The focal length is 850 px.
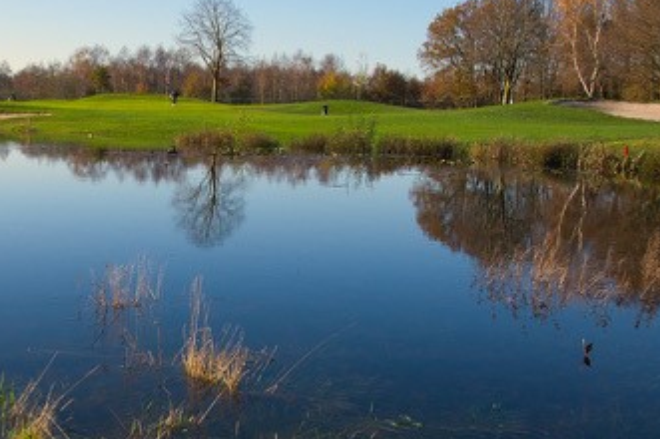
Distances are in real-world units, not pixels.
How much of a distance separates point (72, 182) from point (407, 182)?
34.1ft

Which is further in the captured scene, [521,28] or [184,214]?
[521,28]

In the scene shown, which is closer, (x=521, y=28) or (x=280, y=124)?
(x=280, y=124)

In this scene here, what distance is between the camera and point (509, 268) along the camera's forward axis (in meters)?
13.8

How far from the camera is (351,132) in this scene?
40.4 meters

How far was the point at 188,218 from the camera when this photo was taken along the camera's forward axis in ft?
59.8

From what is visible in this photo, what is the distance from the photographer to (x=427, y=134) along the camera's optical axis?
40.0 metres

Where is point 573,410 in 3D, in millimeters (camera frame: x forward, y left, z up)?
(7721, -2161, -1704)

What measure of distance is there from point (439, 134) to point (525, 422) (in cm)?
3321

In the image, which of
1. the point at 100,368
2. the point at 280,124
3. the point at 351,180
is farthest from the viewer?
the point at 280,124

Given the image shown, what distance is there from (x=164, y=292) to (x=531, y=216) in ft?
36.9

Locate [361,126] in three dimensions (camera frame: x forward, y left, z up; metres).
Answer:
(42.25, -1.51, 4.48)

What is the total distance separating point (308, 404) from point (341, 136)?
3224 cm

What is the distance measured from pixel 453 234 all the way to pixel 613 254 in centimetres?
334

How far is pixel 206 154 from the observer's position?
35.3 meters

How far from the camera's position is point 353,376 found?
27.3 ft

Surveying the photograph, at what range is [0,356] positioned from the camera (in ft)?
26.8

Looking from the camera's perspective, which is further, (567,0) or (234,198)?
(567,0)

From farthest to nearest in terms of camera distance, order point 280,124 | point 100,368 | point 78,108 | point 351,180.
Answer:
point 78,108
point 280,124
point 351,180
point 100,368

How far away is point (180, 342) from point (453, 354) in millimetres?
2957

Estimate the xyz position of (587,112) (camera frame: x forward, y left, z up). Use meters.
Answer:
(49.96, -14.42, 5.95)

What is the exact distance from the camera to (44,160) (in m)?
31.0

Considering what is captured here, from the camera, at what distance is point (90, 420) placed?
6.70 meters
